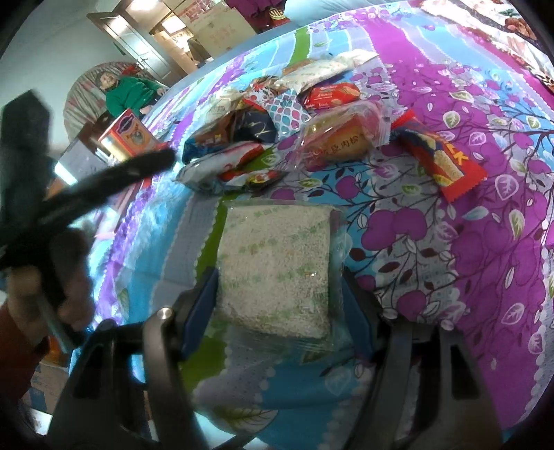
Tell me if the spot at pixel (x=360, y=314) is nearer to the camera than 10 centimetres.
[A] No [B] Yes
[B] Yes

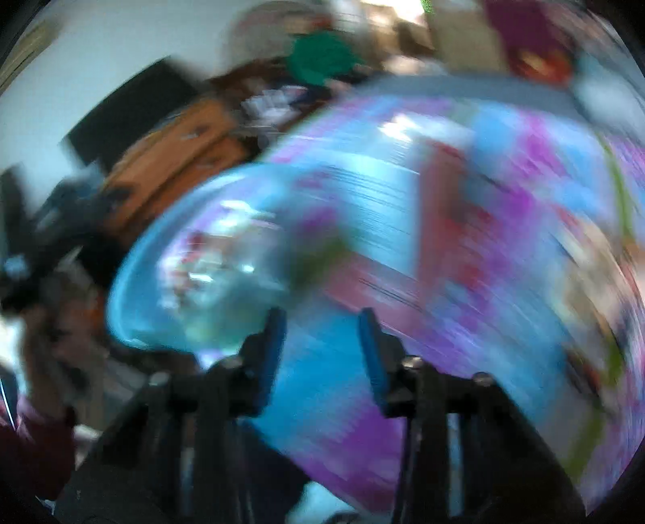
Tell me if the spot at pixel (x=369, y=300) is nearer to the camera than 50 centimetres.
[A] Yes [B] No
[A] Yes

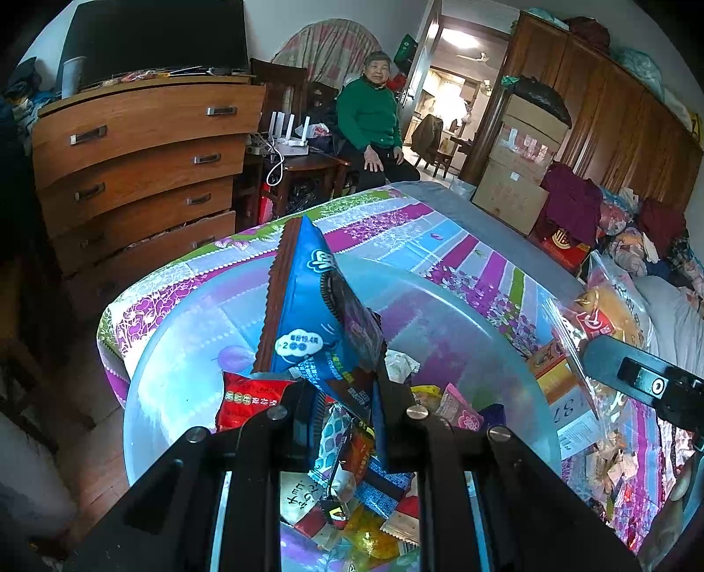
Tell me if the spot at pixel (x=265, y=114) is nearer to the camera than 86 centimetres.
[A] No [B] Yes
[A] No

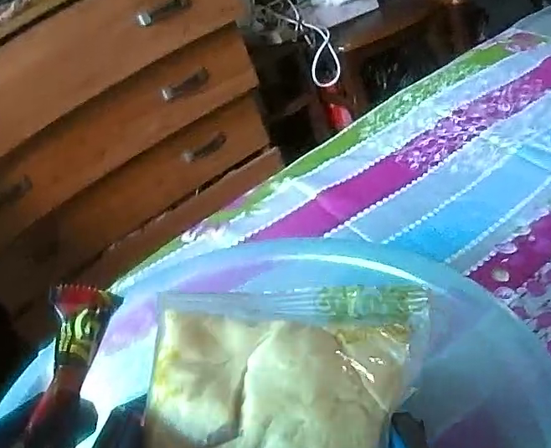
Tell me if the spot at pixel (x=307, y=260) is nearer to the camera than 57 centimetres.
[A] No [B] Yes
[B] Yes

